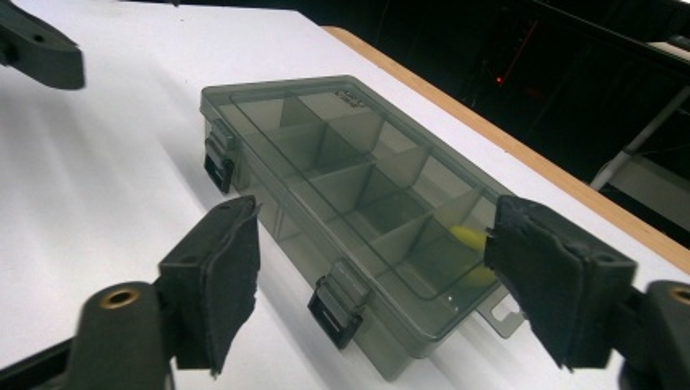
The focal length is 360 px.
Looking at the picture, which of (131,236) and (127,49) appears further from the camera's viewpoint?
(127,49)

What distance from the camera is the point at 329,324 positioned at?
16.7 cm

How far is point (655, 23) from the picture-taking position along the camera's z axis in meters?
1.377

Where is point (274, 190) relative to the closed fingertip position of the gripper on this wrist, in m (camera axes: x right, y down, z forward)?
(-0.045, -0.009, 0.071)

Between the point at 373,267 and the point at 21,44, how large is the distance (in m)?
0.169

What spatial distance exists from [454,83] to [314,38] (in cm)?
112.9

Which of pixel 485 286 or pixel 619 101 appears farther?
pixel 619 101

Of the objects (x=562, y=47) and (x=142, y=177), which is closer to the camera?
(x=142, y=177)

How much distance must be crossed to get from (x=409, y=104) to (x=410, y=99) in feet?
0.050

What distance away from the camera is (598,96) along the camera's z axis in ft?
5.304

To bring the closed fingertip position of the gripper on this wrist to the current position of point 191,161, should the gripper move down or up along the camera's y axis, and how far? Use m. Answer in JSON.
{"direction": "up", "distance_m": 0.029}

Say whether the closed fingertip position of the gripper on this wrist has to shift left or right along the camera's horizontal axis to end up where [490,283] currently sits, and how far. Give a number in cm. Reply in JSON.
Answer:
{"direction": "right", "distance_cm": 5.8}

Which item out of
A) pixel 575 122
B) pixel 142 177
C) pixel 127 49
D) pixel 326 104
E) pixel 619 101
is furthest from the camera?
pixel 575 122

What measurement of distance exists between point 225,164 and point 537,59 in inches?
77.38

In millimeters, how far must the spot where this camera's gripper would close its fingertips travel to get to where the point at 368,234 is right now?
117

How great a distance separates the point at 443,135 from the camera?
0.368 m

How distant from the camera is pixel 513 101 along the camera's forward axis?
6.160 feet

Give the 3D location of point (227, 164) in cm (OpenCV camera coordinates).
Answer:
(-6.8, -1.7, 20.6)

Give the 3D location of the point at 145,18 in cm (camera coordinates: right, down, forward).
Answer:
(-22.1, -19.7, 39.1)

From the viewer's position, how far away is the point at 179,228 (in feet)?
0.638

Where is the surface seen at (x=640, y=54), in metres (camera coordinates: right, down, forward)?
(0.703, -0.334, 0.834)

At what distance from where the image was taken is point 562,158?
5.949 feet

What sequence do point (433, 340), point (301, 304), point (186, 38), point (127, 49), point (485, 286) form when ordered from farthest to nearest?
point (186, 38) → point (127, 49) → point (301, 304) → point (485, 286) → point (433, 340)

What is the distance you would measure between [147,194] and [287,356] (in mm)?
126

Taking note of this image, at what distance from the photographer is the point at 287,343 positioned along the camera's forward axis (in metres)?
0.162

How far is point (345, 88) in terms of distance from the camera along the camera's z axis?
11.78 inches

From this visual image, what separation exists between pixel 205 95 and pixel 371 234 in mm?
137
